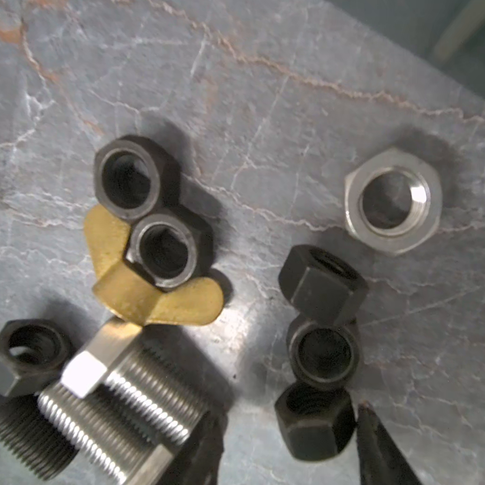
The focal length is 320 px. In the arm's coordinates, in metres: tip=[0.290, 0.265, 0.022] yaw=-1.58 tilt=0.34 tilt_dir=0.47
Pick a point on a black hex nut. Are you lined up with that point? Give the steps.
Black hex nut: at (314, 424)
Spot straight below the gripper: (295, 436)
Offset right in the image ≈ 0.005 m
Offset up in the image ≈ 0.008 m
Image right, in the arm's axes = (cos(yaw), sin(yaw)) = (cos(-1.58), sin(-1.58)) = (-0.009, -1.000)
Image up, in the arm's axes = (-sin(yaw), cos(yaw)) = (1.000, -0.009)
Move = offset right × image right + offset up × image up = 0.005 × (-0.009, -1.000) + 0.008 × (1.000, -0.009) = (0.008, -0.005) m
Goal = tip + move = (0.290, 0.265) + (0.008, -0.005) = (0.298, 0.260) m
Distance to move = √(0.008² + (-0.005)²) = 0.009 m
Lined up (within 0.02 m)? 0.009 < 0.02, so yes
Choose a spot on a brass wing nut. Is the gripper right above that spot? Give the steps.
Brass wing nut: at (155, 291)
Spot straight below the gripper: (295, 436)
Offset right in the image ≈ -0.042 m
Offset up in the image ≈ 0.040 m
Image right, in the arm's axes = (cos(yaw), sin(yaw)) = (cos(-1.58), sin(-1.58)) = (-0.009, -1.000)
Image up, in the arm's axes = (-sin(yaw), cos(yaw)) = (1.000, -0.009)
Move = offset right × image right + offset up × image up = -0.042 × (-0.009, -1.000) + 0.040 × (1.000, -0.009) = (0.040, 0.042) m
Goal = tip + move = (0.290, 0.265) + (0.040, 0.042) = (0.330, 0.307) m
Distance to move = √(0.040² + 0.042²) = 0.058 m
Lined up (within 0.02 m)? 0.058 ≥ 0.02, so no
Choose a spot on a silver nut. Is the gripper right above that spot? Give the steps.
Silver nut: at (391, 200)
Spot straight below the gripper: (295, 436)
Offset right in the image ≈ 0.024 m
Offset up in the image ≈ 0.065 m
Image right, in the arm's axes = (cos(yaw), sin(yaw)) = (cos(-1.58), sin(-1.58)) = (-0.009, -1.000)
Image up, in the arm's axes = (-sin(yaw), cos(yaw)) = (1.000, -0.009)
Move = offset right × image right + offset up × image up = 0.024 × (-0.009, -1.000) + 0.065 × (1.000, -0.009) = (0.065, -0.025) m
Goal = tip + move = (0.290, 0.265) + (0.065, -0.025) = (0.355, 0.240) m
Distance to move = √(0.065² + (-0.025)²) = 0.070 m
Lined up (within 0.02 m)? 0.070 ≥ 0.02, so no
